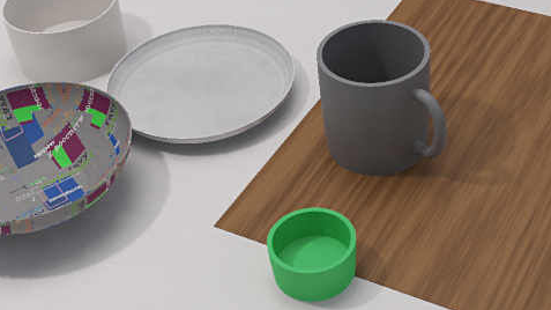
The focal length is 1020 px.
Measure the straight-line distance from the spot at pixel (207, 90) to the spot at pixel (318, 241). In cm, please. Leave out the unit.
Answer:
23
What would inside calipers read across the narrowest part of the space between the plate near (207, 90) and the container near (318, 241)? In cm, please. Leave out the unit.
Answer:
13
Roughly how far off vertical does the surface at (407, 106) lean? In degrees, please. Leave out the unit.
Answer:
1
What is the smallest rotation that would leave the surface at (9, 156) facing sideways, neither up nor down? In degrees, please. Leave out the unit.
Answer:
54
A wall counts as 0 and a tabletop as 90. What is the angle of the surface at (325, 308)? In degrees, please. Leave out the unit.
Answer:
90
